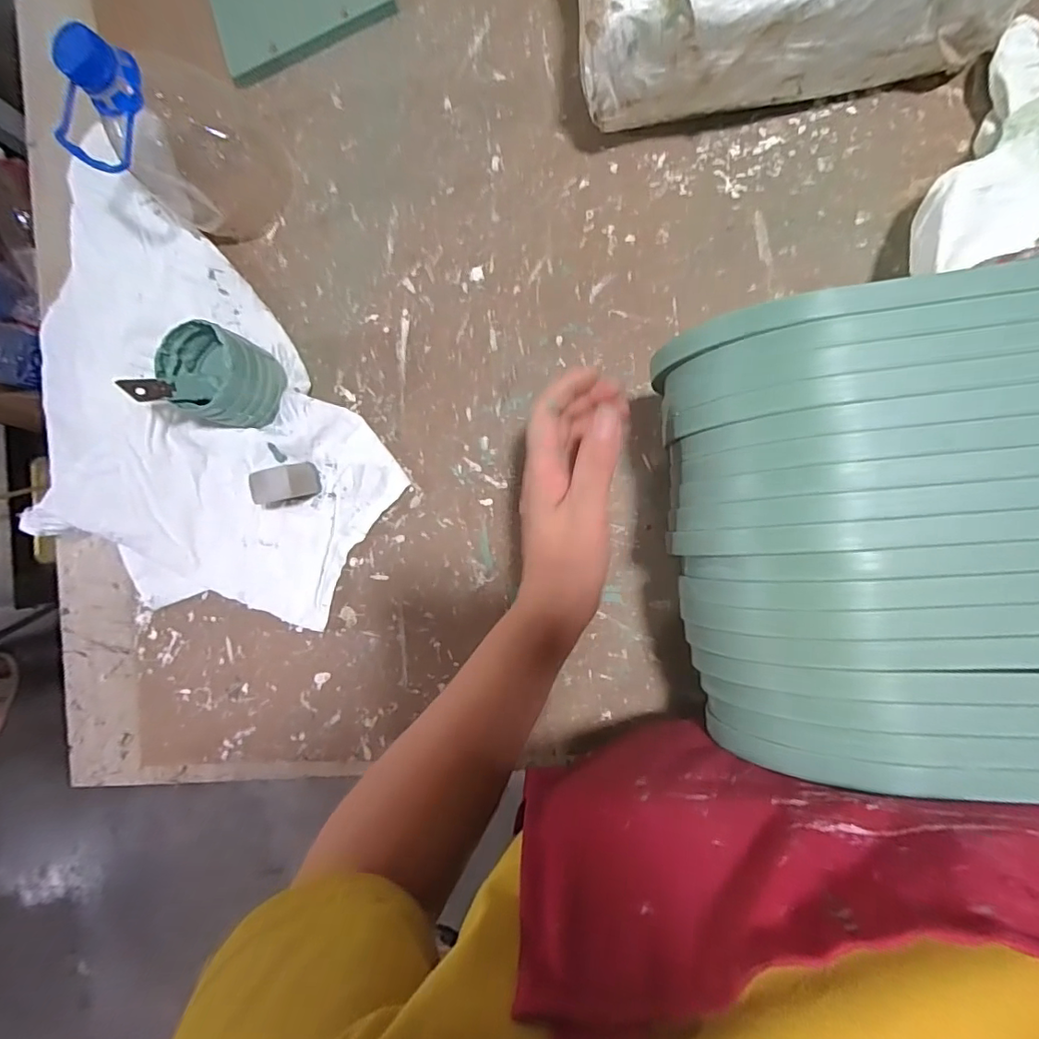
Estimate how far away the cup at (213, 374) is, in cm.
39.6
